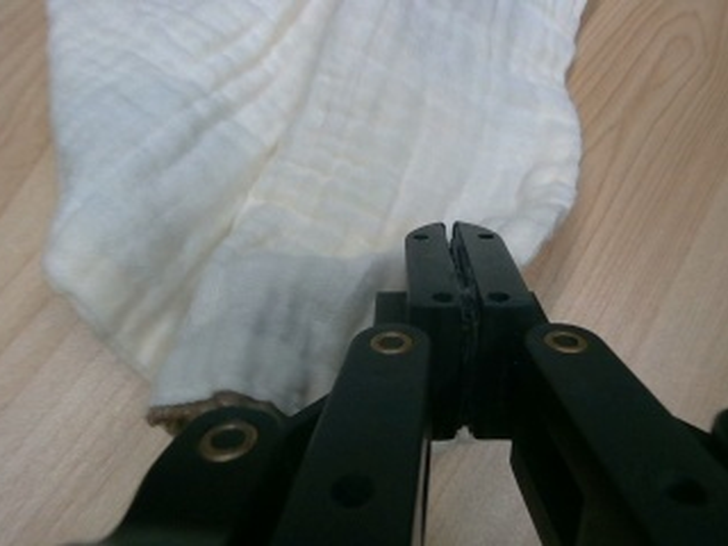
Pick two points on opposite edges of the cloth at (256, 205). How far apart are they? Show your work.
Physical span ≈ 12.8 cm
Endpoints: (60, 205), (572, 205)
Apparent span = 572 - 60 = 512 px
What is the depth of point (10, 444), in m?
0.111
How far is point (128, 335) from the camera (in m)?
0.111
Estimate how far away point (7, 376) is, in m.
0.116
